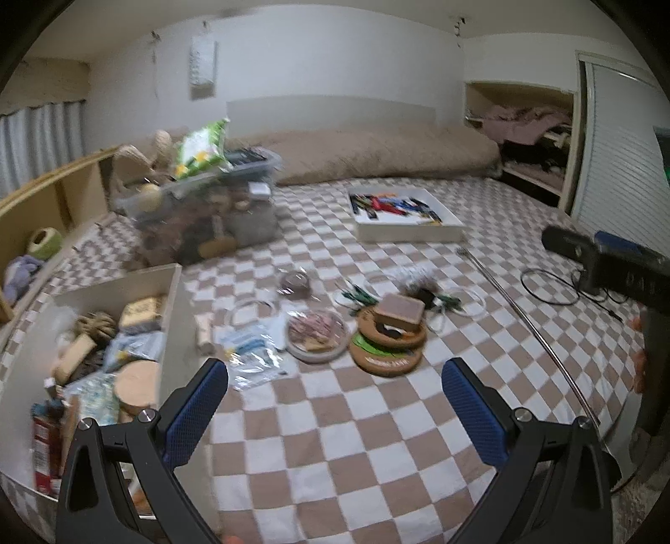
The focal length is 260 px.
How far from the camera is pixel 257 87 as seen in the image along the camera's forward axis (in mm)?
932

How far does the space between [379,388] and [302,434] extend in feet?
0.334

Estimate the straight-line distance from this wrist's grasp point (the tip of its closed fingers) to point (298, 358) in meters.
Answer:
0.200

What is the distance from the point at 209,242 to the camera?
531 millimetres

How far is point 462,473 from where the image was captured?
17.9cm

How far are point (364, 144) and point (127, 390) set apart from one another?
109.2cm

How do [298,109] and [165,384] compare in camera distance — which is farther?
[298,109]

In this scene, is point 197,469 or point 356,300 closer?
point 197,469

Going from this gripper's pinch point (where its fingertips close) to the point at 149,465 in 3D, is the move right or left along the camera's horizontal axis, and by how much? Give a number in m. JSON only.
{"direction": "left", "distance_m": 0.048}

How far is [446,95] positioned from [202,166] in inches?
59.64

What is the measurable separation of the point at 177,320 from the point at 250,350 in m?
0.105

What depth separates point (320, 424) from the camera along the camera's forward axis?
0.789 feet

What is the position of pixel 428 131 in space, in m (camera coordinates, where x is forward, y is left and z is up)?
(1.094, -0.498, 0.809)

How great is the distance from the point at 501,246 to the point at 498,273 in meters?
0.149

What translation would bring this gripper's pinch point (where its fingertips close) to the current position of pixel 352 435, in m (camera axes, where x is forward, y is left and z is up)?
(0.098, -0.020, -0.115)

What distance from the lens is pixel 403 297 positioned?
38.3 centimetres

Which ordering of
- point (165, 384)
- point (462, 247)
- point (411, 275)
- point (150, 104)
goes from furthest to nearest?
point (150, 104) → point (462, 247) → point (411, 275) → point (165, 384)

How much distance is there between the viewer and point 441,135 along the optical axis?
1.090 metres

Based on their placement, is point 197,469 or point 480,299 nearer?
point 197,469

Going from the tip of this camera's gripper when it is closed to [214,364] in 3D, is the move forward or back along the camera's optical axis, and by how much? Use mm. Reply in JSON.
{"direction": "back", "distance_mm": 33}

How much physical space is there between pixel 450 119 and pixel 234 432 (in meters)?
1.777

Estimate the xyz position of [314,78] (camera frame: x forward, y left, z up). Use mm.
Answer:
(972, 90, 1041)

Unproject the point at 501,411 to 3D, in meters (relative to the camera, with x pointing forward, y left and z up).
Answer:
(0.064, -0.056, -0.041)

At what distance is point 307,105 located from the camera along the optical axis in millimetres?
1050

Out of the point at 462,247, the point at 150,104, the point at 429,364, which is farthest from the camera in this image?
the point at 150,104

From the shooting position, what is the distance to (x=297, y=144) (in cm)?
97.5

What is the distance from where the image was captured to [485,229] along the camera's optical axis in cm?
64.6
